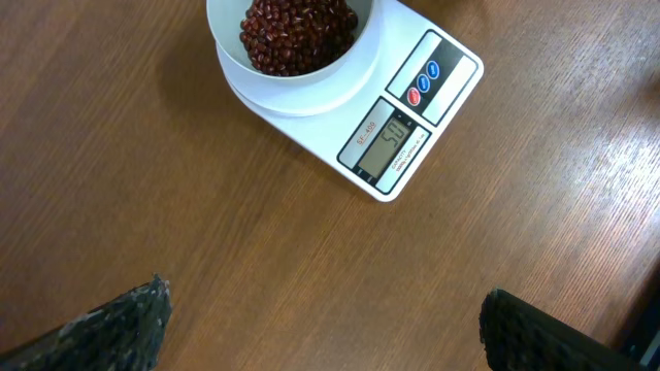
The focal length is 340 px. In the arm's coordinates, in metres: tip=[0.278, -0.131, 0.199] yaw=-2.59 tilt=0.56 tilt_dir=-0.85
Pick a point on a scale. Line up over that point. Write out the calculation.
Scale: at (367, 114)
Going straight down, the gripper lands at: (353, 245)
Offset right in the picture ~ 0.013 m
Offset up in the picture ~ 0.114 m
Picture right, in the arm's axes = (cos(yaw), sin(yaw)) = (cos(-2.59), sin(-2.59)) = (-0.852, -0.524)
Picture up, in the arm's axes = (-sin(yaw), cos(yaw)) = (0.524, -0.852)
Move = offset right * picture right + offset up * picture up = 0.013 * (-0.852, -0.524) + 0.114 * (0.524, -0.852) = (0.049, -0.104) m
Goal = tip + move = (0.278, -0.131) + (0.049, -0.104) = (0.327, -0.235) m
Length of the move = sqrt(0.049**2 + (-0.104)**2) = 0.115 m
Already lined up (within 0.02 m)? 0.115 >= 0.02, so no
